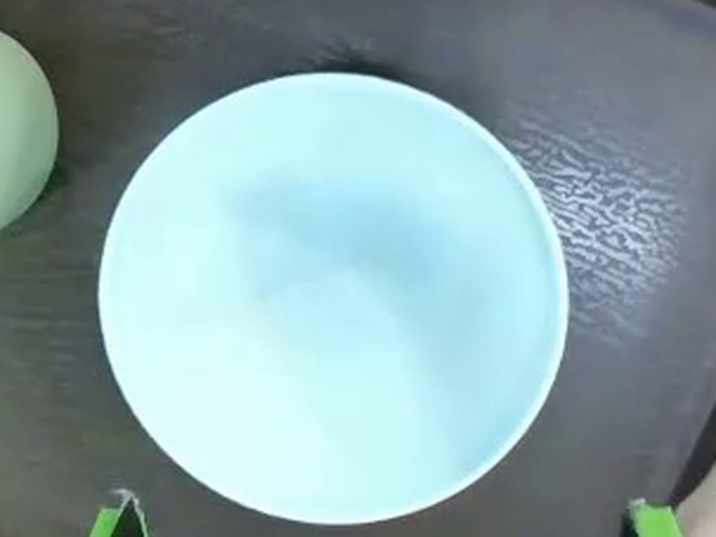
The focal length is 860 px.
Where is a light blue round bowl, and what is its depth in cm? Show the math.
Pixel: (336, 289)
Opposite edges: (170, 134), (497, 462)
Size in the image = sqrt((497 - 170)^2 + (462 - 134)^2) = 463 px
Real size ≈ 11.3 cm
Distance from the camera = focal length * real size / size in the image = 860 * 11.3 / 463 = 21.0 cm
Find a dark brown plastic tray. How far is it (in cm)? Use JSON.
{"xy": [714, 128], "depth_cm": 24.2}
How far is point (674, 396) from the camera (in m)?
0.264
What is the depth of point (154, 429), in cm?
21.1
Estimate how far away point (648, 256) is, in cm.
25.2
